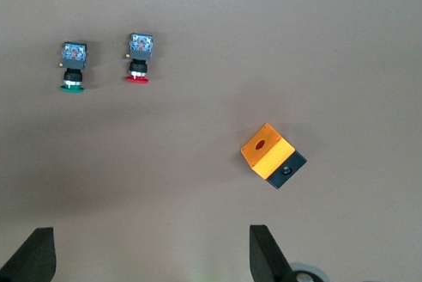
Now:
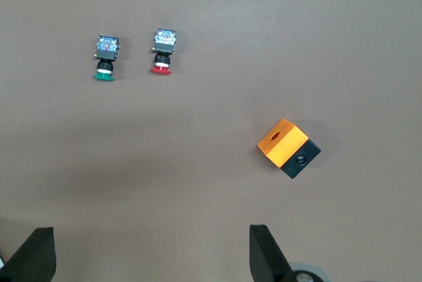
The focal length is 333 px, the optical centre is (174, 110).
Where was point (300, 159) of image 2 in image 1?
[286, 170]
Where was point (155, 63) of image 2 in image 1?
[130, 71]
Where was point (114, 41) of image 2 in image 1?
[82, 48]
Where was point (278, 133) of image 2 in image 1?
[263, 142]
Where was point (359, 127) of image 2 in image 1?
[342, 128]
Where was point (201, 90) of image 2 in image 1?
[182, 97]
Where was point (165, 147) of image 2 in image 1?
[145, 157]
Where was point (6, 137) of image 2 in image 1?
out of view
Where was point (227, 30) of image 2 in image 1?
[209, 32]
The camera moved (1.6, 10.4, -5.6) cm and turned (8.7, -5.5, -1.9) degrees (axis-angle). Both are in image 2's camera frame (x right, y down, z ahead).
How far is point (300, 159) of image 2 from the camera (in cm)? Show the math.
In image 1: (286, 170)
Lens distortion: small
Without the rotation = (286, 170) rotated by (-8.7, 5.5, 1.9) degrees = (325, 232)
Disparity in y = 232 - 159 = 73 px
Pixels from centre = 232 - 110 = 122 px
Depth = (focal length × move down - pixels from centre × move ahead) / disparity = (333 × 10.4 - 122 × (-5.6)) / 73 = (3463.2 - (-683.2)) / 73 = 4146.4 / 73 = 56.8 cm
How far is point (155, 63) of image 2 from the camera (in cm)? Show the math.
In image 1: (130, 71)
Lens distortion: small
Without the rotation = (130, 71) rotated by (-8.7, 5.5, 1.9) degrees = (163, 121)
Disparity in y = 121 - 63 = 58 px
Pixels from centre = 121 - 110 = 11 px
Depth = (focal length × move down - pixels from centre × move ahead) / disparity = (333 × 10.4 - 11 × (-5.6)) / 58 = (3463.2 - (-61.6)) / 58 = 3524.8 / 58 = 60.8 cm
